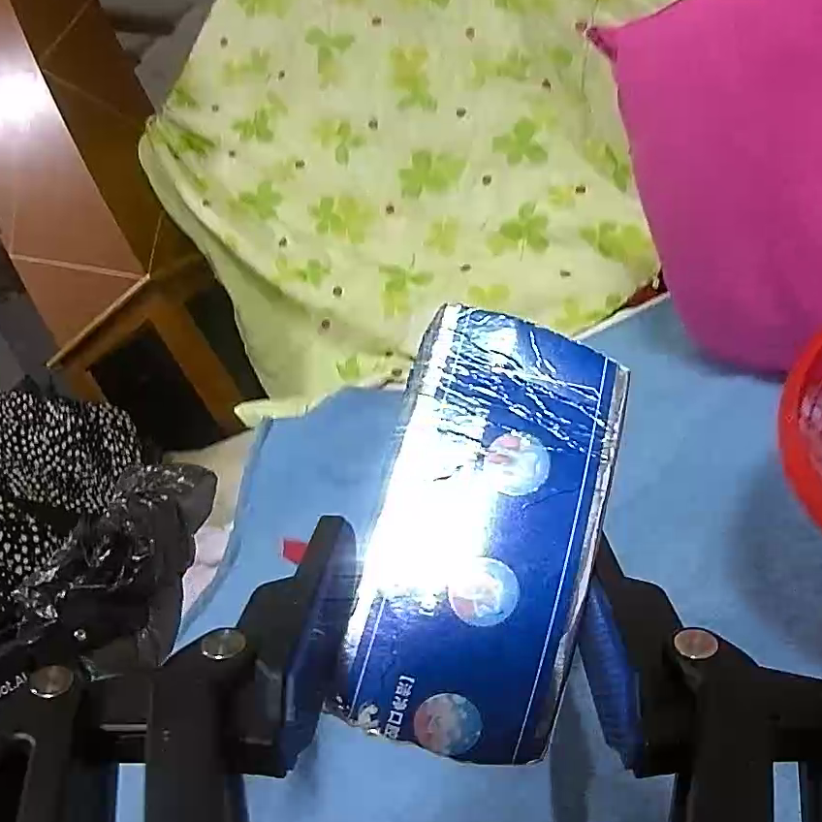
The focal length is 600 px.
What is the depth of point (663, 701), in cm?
7.1
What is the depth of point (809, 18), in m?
0.29
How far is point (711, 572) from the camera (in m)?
0.37
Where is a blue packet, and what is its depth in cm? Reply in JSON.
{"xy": [459, 640], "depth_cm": 9.5}
